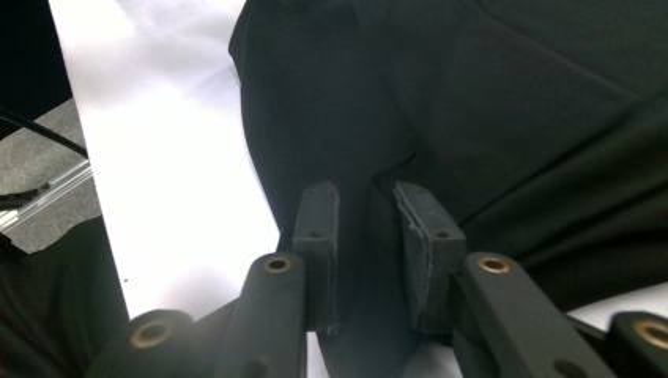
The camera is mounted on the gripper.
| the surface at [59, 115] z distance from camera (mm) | 1120 |
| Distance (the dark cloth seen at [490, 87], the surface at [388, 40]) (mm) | 64 |
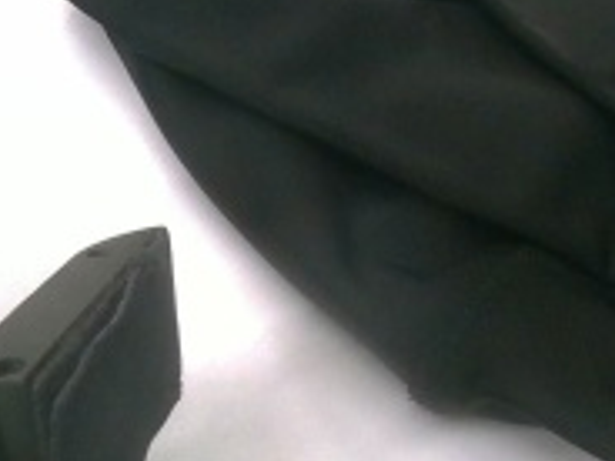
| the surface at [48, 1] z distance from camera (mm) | 164 |
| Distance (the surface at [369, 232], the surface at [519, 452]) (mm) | 45 |
